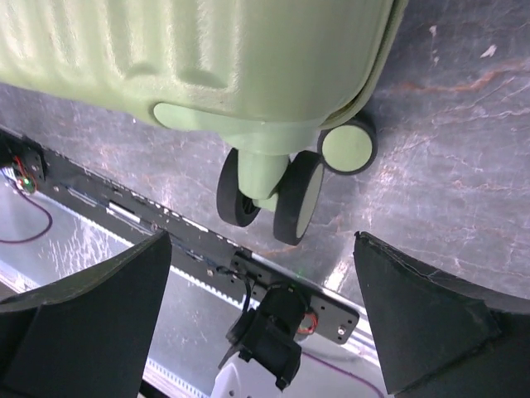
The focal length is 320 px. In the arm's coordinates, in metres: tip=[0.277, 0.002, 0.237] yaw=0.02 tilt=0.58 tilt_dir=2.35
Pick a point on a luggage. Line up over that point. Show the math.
Luggage: pixel (267, 74)
Where the gripper would land: (278, 215)
Gap right in the picture: about 0.003 m
Gap up in the picture: about 0.071 m
Picture right, in the arm's axes = (cos(yaw), sin(yaw)) = (cos(0.02), sin(0.02)) = (1.000, 0.020)
Picture up, in the arm's axes = (-sin(yaw), cos(yaw)) = (-0.020, 1.000)
Move = gap right * picture right + gap up * picture up = 0.003 * (1.000, 0.020) + 0.071 * (-0.020, 1.000) = (0.002, 0.071) m
Target = tip + move = (0.277, 0.002) + (0.002, 0.071) = (0.279, 0.073) m
Length of the move = sqrt(0.002^2 + 0.071^2) = 0.071 m
Lined up before the move (within 0.02 m)? 0.071 >= 0.02, so no
